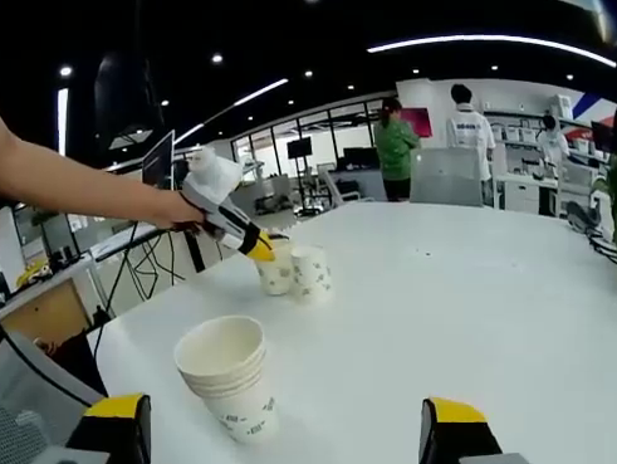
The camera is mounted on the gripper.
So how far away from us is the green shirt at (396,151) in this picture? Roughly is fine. 2.14 m
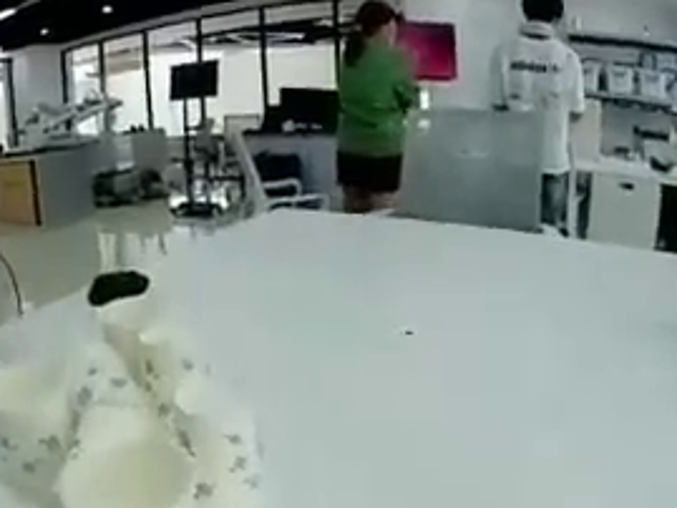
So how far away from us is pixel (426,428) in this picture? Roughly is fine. 0.44 m
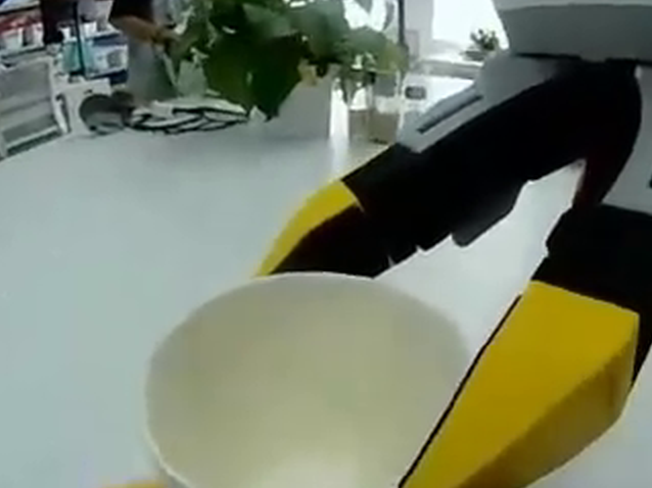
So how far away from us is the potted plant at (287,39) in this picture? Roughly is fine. 0.58 m
